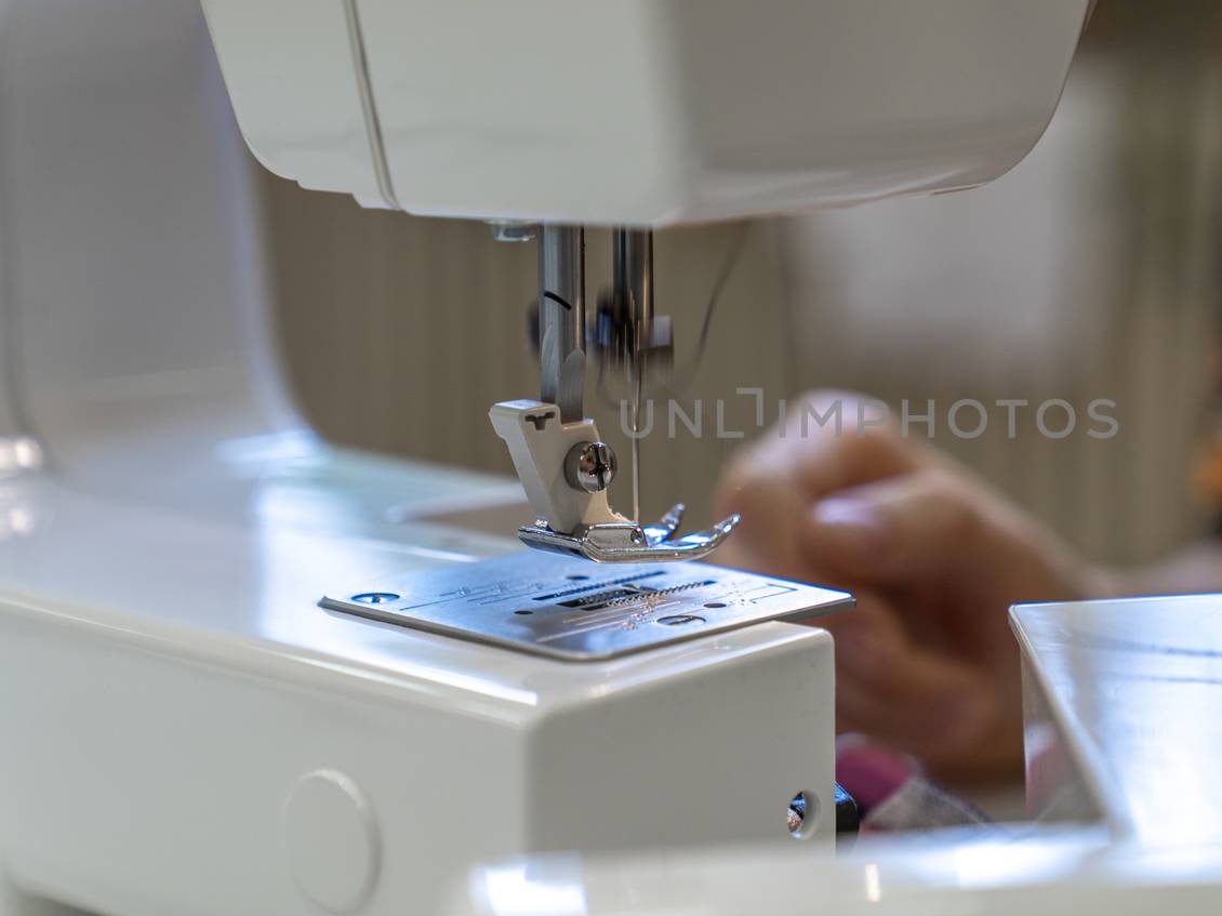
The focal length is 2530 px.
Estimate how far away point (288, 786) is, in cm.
34.2
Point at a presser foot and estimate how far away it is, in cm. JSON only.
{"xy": [584, 493], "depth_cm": 37.0}
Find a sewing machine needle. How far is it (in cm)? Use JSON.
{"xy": [637, 445], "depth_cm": 37.4}
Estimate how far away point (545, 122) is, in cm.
33.2
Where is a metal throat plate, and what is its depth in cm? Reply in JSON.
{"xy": [584, 606], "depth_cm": 36.1}
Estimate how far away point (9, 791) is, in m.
0.38
